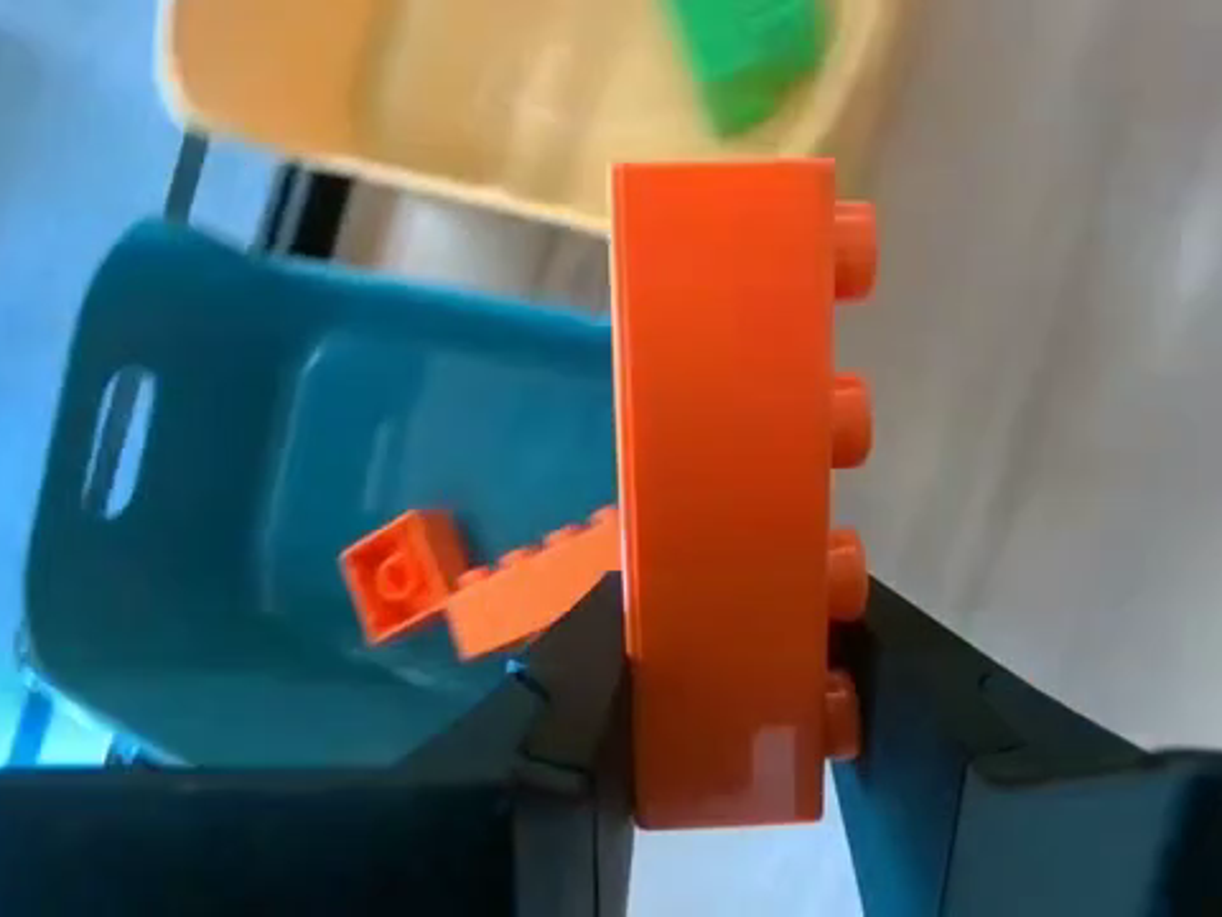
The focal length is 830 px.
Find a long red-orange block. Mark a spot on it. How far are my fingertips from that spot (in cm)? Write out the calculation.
Where the fingertips would meet: at (734, 610), depth ≈ 11.0 cm
Long red-orange block: at (721, 485), depth ≈ 8.1 cm
Forward = object depth − fingertip depth = 8.1 − 11.0 = -2.9 cm
Right of the fingertips ≈ -0.4 cm
Down from the fingertips ≈ -1.7 cm
Straight-line distance = √(forward² + right² + down²) = √((-2.9)² + (-0.4)² + (-1.7)²) = 3.4 cm
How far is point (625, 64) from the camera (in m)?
0.265
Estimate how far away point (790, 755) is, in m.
0.084
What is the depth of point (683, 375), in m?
0.079
